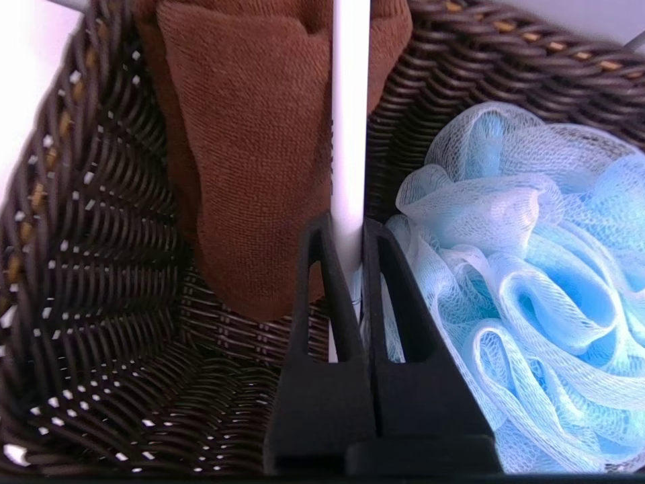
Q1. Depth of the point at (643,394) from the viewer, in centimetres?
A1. approximately 14 cm

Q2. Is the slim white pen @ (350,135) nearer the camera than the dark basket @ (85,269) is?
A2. yes

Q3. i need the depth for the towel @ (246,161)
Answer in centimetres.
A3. approximately 13 cm

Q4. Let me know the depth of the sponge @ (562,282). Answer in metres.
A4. approximately 0.15 m

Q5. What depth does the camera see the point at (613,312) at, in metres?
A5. approximately 0.14 m

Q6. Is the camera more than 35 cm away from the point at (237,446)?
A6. no

